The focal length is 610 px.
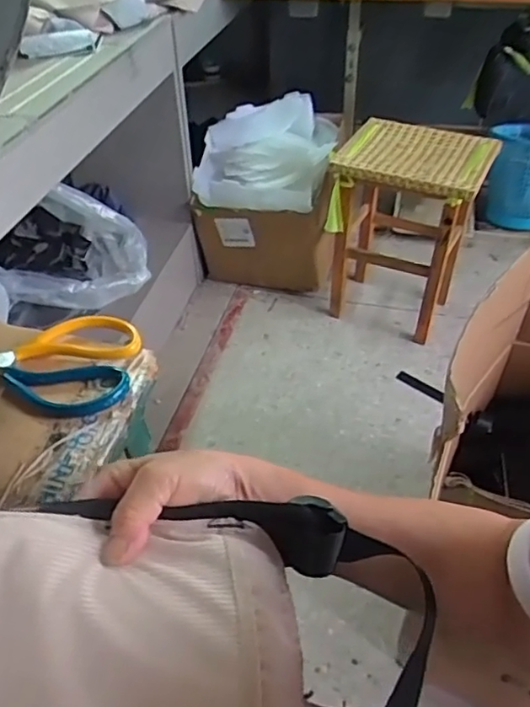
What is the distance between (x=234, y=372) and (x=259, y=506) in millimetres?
1263

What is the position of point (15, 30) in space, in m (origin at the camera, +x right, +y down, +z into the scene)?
(-0.156, -0.202, 0.377)

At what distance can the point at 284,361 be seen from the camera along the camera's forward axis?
5.425 ft

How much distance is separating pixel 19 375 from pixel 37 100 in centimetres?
78.5

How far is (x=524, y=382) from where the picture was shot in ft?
3.891

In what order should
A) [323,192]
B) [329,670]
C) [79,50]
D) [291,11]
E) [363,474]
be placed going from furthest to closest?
[291,11] → [323,192] → [363,474] → [79,50] → [329,670]

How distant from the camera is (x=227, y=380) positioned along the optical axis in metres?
1.615

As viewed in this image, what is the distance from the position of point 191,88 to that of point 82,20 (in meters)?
1.179

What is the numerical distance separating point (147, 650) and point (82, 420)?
0.208m

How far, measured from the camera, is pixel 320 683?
106.5 cm

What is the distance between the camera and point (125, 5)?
1.313 metres

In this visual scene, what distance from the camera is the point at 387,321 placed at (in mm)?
1763

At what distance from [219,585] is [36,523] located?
0.349 feet

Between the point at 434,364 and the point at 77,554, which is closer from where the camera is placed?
the point at 77,554

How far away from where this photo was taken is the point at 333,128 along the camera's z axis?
1.902m

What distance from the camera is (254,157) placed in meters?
1.702

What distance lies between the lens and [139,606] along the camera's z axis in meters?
0.318

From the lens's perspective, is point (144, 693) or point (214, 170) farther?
point (214, 170)

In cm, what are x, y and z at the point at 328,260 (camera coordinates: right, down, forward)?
(18.7, -27.4, 180.7)

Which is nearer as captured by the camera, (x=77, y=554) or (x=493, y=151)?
(x=77, y=554)

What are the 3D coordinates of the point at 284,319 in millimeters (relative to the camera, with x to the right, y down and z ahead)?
(56, -98, 1778)

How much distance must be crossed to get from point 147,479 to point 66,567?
0.212 feet

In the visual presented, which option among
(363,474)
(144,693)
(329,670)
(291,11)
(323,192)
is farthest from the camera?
(291,11)
